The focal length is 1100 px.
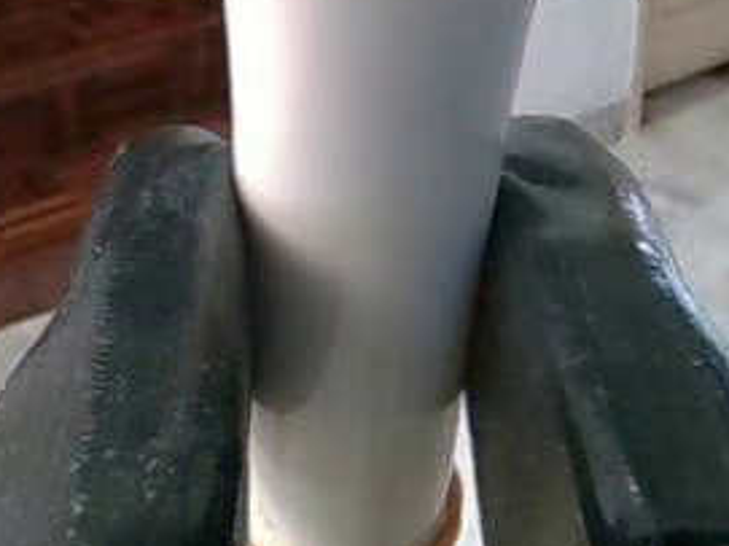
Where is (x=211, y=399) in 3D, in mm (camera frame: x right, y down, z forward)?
(-9, 7, 64)

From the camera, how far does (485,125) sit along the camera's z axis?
79 mm

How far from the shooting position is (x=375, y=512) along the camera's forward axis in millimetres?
103

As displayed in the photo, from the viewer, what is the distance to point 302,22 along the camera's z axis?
0.069 meters

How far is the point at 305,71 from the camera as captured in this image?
0.071 metres

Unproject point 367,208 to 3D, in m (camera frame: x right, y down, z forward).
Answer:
(0.000, -0.005, 0.076)

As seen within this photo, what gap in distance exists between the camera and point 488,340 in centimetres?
9.1

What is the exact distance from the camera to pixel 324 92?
71 mm

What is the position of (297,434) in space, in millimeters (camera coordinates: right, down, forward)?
(-6, 13, 92)

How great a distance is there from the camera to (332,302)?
81 millimetres

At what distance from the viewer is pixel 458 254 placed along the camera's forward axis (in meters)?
0.085

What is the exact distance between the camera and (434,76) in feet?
0.231
